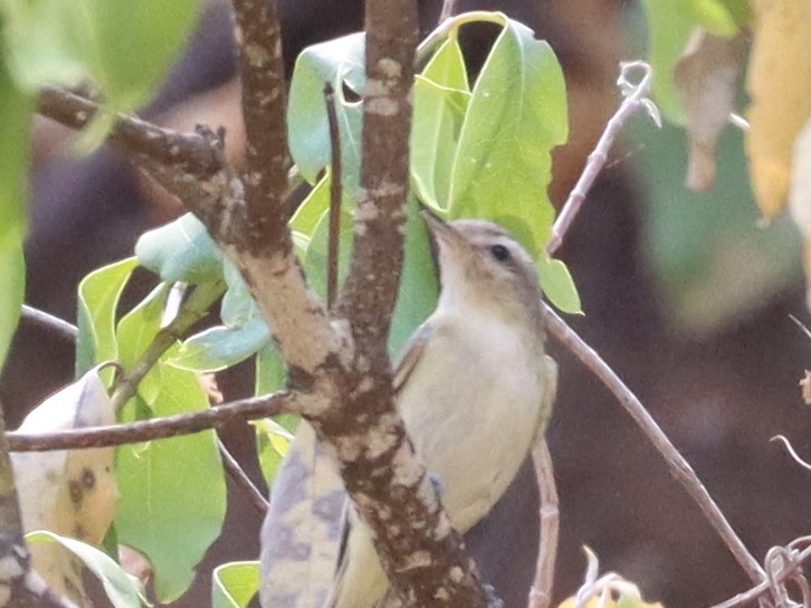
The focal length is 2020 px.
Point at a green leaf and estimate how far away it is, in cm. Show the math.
Location: (155, 464)
Opposite edges: (149, 296), (180, 594)
Size in pixels = √((180 - 149)² + (594 - 296)²) = 300 px
Physical size ≈ 6.4 cm
Depth = focal length · physical size / size in pixels = 2020 · 6.4 / 300 = 43.1 cm
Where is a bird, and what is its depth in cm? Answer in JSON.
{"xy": [455, 438], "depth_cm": 49.0}
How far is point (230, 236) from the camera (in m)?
0.288
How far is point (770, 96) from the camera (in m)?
0.216
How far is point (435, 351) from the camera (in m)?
0.495
